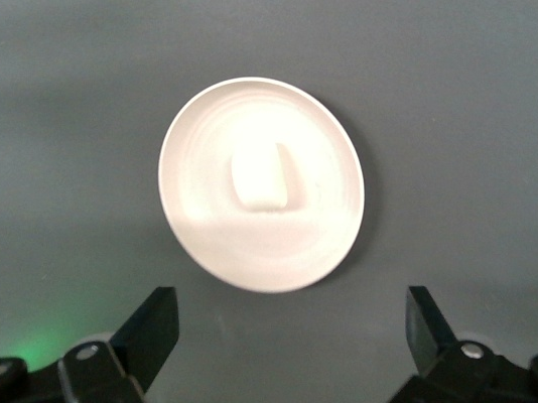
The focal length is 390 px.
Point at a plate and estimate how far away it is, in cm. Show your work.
Position in the image: (217, 242)
Opposite edges: (212, 86), (310, 283)
Apparent size = sqrt((310 - 212)^2 + (283 - 86)^2) = 220 px
Physical size: about 19.4 cm
Depth = focal length * physical size / apparent size = 390 * 19.4 / 220 = 34.4 cm
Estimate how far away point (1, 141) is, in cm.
43.5
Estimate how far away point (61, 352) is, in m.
0.471
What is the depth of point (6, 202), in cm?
44.9
